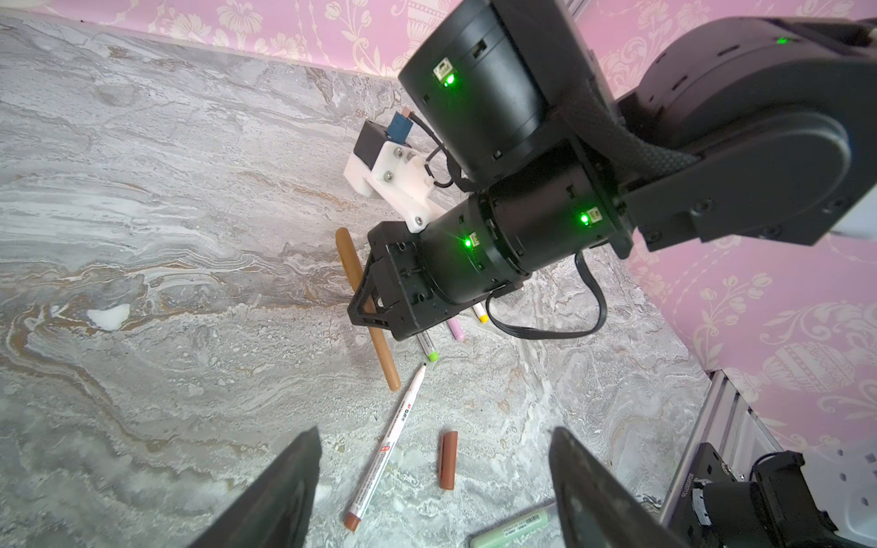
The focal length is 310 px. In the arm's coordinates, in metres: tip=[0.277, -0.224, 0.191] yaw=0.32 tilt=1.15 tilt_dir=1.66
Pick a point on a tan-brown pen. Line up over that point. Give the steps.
Tan-brown pen: at (385, 361)
Spot straight below the gripper: (317, 484)
Gap right in the image: about 0.033 m
Gap up in the image: about 0.081 m
Image right, in the arm's axes = (cos(yaw), sin(yaw)) = (cos(0.32), sin(0.32)) = (0.949, 0.315)
Image up, in the arm's axes = (-sin(yaw), cos(yaw)) = (-0.315, 0.949)
Move = gap right * image right + gap up * image up = 0.033 * (0.949, 0.315) + 0.081 * (-0.315, 0.949) = (0.006, 0.087) m
New position = tip + move = (0.277, -0.224) + (0.006, 0.087) = (0.283, -0.137) m
Length of the move = sqrt(0.006^2 + 0.087^2) = 0.087 m
Already lined up (within 0.02 m)? 0.087 >= 0.02, so no
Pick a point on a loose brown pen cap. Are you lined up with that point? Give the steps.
Loose brown pen cap: at (448, 460)
Spot straight below the gripper: (317, 484)
Gap right in the image: about 0.104 m
Gap up in the image: about 0.018 m
Image right, in the arm's axes = (cos(yaw), sin(yaw)) = (cos(0.32), sin(0.32)) = (0.949, 0.315)
Image up, in the arm's axes = (-sin(yaw), cos(yaw)) = (-0.315, 0.949)
Move = gap right * image right + gap up * image up = 0.104 * (0.949, 0.315) + 0.018 * (-0.315, 0.949) = (0.093, 0.050) m
New position = tip + move = (0.277, -0.224) + (0.093, 0.050) = (0.370, -0.174) m
Length of the move = sqrt(0.093^2 + 0.050^2) = 0.106 m
Lined up (within 0.02 m)? 0.106 >= 0.02, so no
